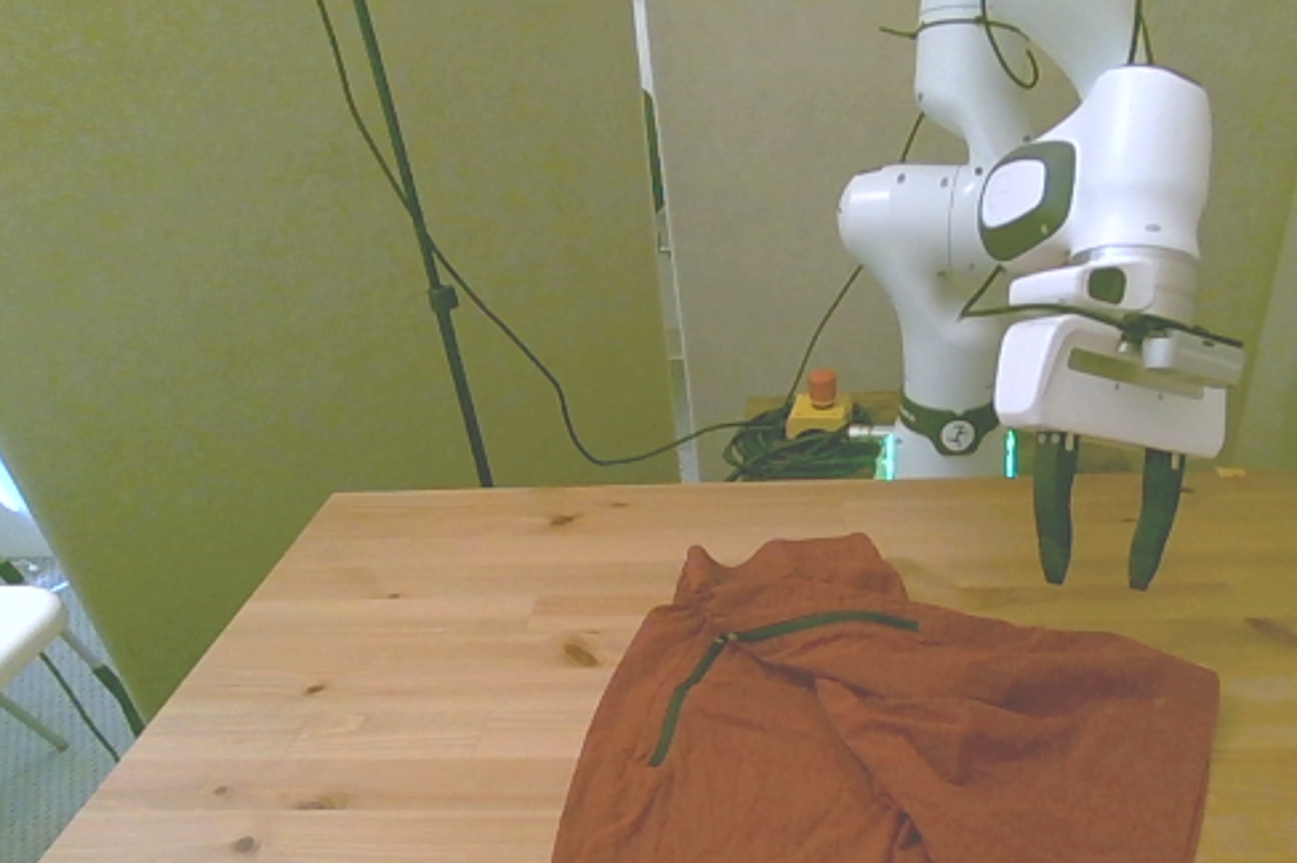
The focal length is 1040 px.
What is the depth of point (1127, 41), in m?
0.816
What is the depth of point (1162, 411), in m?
0.718
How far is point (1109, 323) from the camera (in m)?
0.671
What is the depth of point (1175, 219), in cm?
67.6
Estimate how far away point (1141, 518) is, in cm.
74.8
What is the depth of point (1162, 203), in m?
0.673
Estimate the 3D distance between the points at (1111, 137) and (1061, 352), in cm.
15.1
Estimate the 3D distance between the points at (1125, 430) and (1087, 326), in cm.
8.1
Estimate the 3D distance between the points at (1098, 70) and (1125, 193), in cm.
21.6
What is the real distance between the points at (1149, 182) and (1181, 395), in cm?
14.6
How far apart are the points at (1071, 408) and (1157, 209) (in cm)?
14.0
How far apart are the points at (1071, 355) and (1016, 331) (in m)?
0.039
